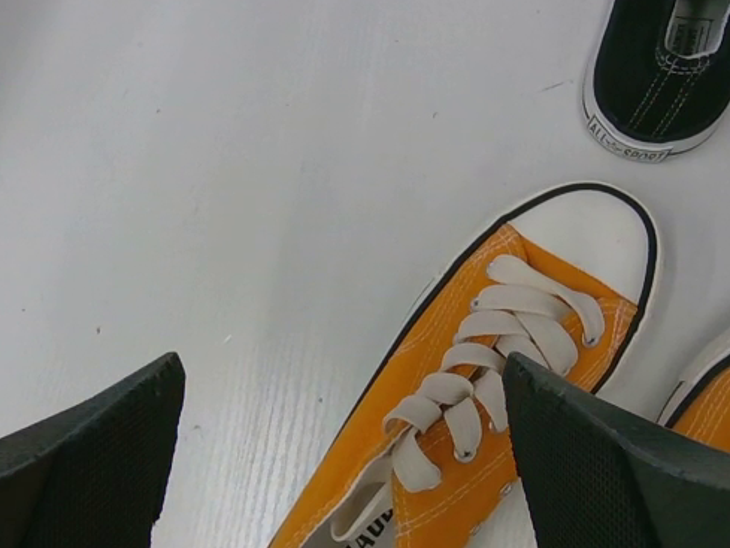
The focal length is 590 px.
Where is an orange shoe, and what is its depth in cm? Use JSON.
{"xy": [554, 284], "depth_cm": 23.0}
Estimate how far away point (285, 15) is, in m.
0.35
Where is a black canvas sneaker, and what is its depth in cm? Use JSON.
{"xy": [665, 69], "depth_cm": 21.9}
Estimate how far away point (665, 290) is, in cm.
26.6
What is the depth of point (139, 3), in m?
0.38
